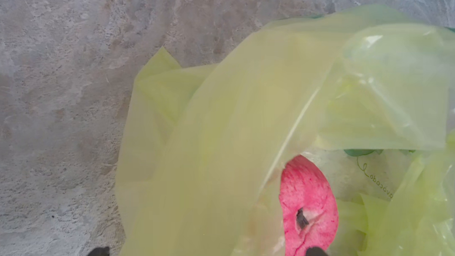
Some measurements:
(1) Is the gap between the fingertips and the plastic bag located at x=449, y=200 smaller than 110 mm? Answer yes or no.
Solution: No
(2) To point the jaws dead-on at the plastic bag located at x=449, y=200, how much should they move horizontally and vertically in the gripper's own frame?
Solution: Right: 167 mm, down: 63 mm
